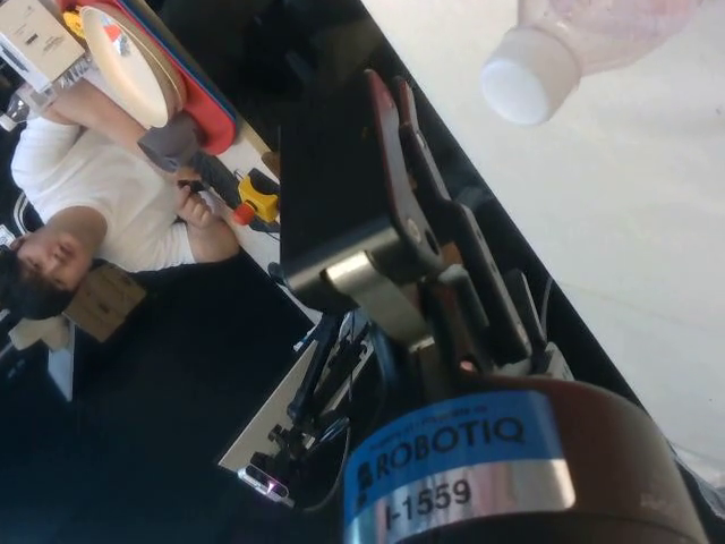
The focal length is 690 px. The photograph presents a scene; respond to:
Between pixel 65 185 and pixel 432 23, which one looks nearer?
pixel 432 23

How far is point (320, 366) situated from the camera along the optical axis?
1.151 meters

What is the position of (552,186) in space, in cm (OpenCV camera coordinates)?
(18.7, -9.7, 68.8)

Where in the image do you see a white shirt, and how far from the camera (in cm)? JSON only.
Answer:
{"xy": [70, 170], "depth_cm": 179.7}

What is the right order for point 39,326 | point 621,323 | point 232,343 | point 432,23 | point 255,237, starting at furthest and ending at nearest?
1. point 39,326
2. point 232,343
3. point 255,237
4. point 621,323
5. point 432,23

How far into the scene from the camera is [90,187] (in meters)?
1.830

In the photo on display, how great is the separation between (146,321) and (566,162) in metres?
2.934

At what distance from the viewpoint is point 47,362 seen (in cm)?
357.1

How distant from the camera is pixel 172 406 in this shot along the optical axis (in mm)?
3041

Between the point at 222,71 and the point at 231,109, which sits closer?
the point at 231,109

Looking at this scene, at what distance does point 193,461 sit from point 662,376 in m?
2.378

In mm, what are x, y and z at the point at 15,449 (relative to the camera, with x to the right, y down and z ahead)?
(-1721, 813, 3427)

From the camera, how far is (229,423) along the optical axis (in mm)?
2862

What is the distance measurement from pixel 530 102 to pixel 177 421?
116.35 inches

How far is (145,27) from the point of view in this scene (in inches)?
44.22

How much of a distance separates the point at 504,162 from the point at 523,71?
0.467 m

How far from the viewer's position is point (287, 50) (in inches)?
71.27

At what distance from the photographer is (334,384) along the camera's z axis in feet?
3.953
